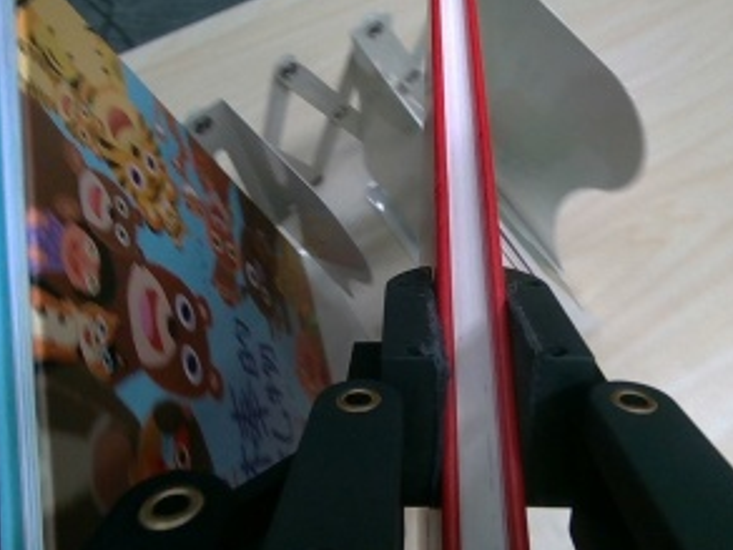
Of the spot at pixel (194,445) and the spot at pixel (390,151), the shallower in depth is the spot at pixel (194,445).
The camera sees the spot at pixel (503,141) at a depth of 36.1 cm.
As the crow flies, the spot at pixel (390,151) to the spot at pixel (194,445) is 22.7 cm.
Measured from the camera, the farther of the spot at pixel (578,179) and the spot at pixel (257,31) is the spot at pixel (257,31).
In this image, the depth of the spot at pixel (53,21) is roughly 16.3 cm.
